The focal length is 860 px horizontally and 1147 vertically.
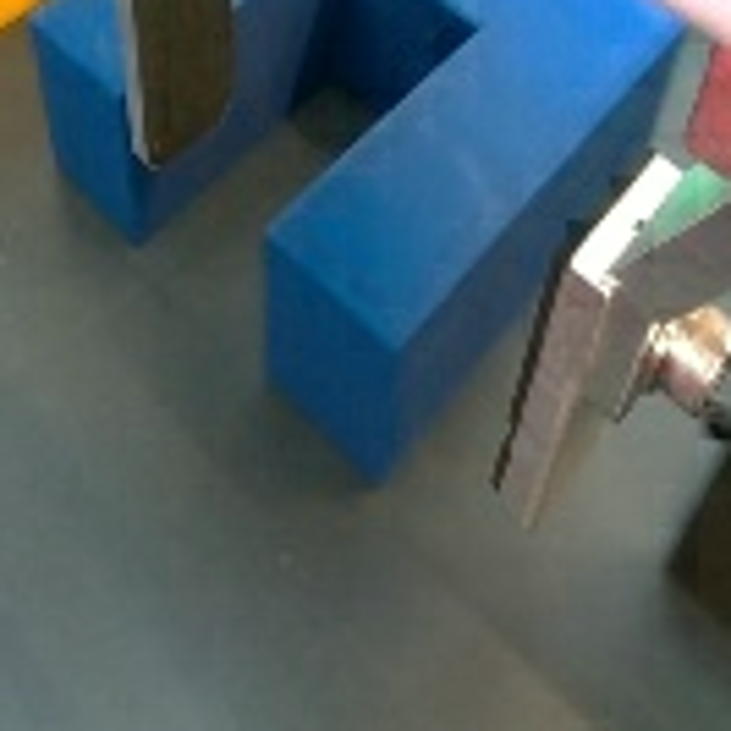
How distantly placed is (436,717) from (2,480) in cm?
8.6

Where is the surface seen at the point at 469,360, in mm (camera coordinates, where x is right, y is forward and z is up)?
(20, 174, 1)

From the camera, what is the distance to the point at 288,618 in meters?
0.148

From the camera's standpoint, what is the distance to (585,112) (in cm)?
17.5

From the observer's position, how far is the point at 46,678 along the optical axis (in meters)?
0.138

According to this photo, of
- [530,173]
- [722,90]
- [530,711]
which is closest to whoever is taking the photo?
[722,90]

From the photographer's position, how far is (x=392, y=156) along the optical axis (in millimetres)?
163

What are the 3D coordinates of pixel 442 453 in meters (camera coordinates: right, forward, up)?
(0.015, 0.168, -0.013)

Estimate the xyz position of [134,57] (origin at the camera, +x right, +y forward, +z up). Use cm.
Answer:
(-4.3, 15.8, 4.2)

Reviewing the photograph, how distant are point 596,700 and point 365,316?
62 millimetres

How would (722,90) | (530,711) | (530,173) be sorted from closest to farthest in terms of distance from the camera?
(722,90), (530,711), (530,173)

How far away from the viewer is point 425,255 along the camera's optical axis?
0.498 feet

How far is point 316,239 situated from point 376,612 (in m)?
0.050

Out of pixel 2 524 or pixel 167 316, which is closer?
pixel 2 524

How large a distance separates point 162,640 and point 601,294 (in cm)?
8.3

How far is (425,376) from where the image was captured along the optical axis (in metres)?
0.156

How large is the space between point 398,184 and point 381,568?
0.172 ft

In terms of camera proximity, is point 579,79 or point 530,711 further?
point 579,79

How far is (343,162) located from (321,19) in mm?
58

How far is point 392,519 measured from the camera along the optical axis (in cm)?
16.0

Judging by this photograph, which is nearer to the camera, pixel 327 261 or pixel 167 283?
pixel 327 261

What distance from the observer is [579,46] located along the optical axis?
185 millimetres

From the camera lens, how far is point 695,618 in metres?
0.155
